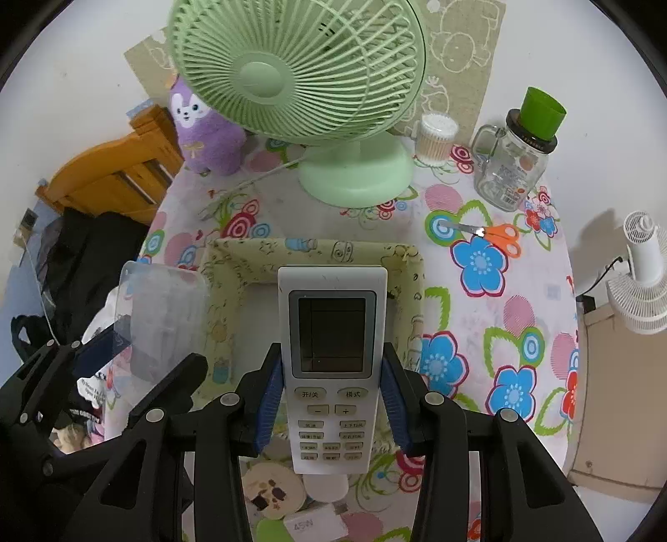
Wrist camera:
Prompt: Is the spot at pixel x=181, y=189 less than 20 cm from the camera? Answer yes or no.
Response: No

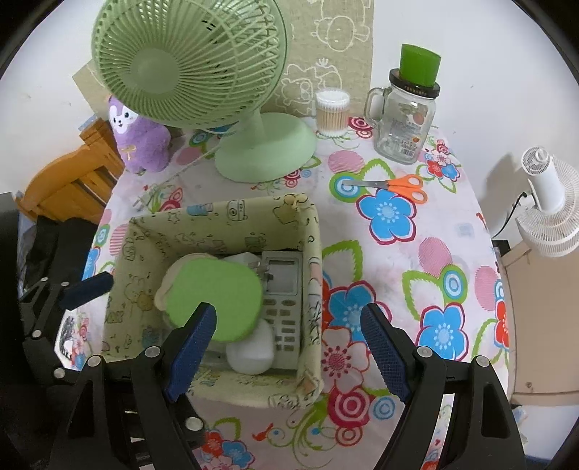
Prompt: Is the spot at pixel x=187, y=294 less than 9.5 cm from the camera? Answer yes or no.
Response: No

